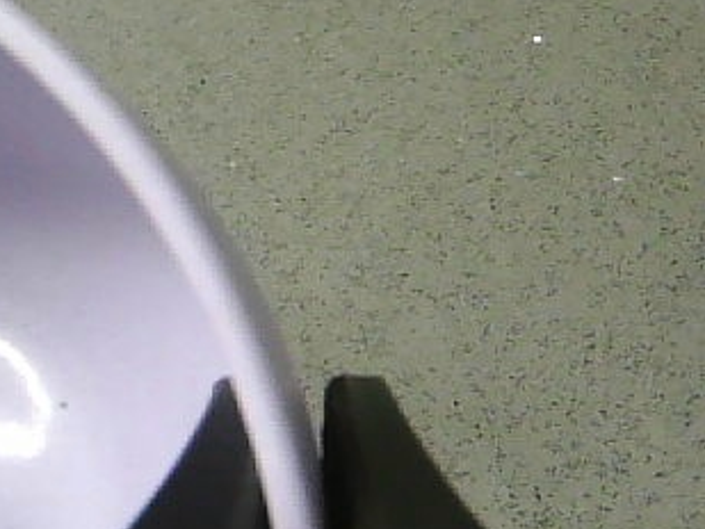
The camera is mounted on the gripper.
### what depth is point column 224, row 256 at
Report lengths in cm.
Roughly 10.3 centimeters from the viewpoint.

### Could you estimate how far point column 519, row 329 is from the camera? Report lengths in cm.
Point column 519, row 329 sits about 56.6 centimeters away.

### Report the depth difference of point column 3, row 327 with respect to point column 172, row 238. Report lengths in cm.
It's 6.1 centimeters farther away.

### Find the depth of point column 156, row 308. Report lengths in cm.
Depth: 14.8 centimeters.

### the camera and point column 256, row 354 more than 20 centimeters apart?
No

### Kindly provide the distance between point column 519, row 329 and point column 224, row 256. Report lengths in cm.
Looks like 47.4 centimeters.

